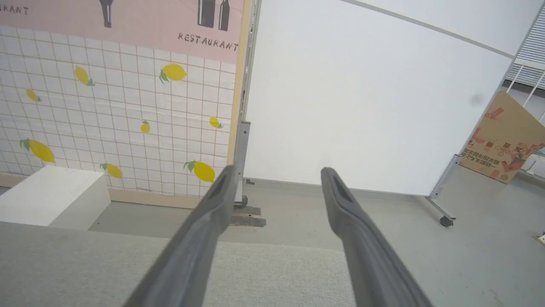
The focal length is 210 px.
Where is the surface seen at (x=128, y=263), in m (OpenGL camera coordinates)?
(-0.217, -0.166, -0.306)

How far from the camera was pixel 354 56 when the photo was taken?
82.8cm

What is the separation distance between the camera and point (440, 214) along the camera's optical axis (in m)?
1.19

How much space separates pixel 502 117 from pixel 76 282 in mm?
2431

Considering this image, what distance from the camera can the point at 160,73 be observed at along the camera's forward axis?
0.64m

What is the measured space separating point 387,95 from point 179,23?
0.83 m

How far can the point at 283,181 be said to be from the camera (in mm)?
1068

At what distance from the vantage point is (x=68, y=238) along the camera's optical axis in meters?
0.32

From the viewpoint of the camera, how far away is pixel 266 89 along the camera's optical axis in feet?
2.82

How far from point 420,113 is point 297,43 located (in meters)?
0.65

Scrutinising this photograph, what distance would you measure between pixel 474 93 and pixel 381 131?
0.45 m

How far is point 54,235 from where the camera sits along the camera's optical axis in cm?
32.4

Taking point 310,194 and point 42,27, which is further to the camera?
point 310,194

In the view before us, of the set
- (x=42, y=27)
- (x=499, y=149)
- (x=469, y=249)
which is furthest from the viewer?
(x=499, y=149)

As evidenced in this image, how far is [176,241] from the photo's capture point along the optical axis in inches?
2.59

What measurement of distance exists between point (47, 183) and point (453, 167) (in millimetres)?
1771

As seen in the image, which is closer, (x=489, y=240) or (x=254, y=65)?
(x=254, y=65)

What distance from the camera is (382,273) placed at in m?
0.06

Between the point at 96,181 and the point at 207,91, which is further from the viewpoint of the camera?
the point at 96,181

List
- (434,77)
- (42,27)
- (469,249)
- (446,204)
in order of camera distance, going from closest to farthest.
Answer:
(42,27)
(434,77)
(469,249)
(446,204)

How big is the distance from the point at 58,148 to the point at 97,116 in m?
0.22

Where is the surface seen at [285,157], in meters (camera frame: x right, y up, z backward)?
(0.059, -0.023, -1.008)

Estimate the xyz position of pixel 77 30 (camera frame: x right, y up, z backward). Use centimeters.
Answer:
(-55.9, 34.6, -56.8)
